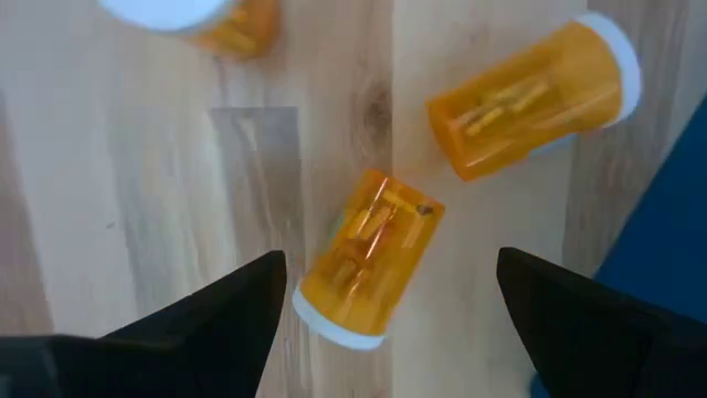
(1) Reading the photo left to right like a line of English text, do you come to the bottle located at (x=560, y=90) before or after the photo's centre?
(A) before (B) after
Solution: B
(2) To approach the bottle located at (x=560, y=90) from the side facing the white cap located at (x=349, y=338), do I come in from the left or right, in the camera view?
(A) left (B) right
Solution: A
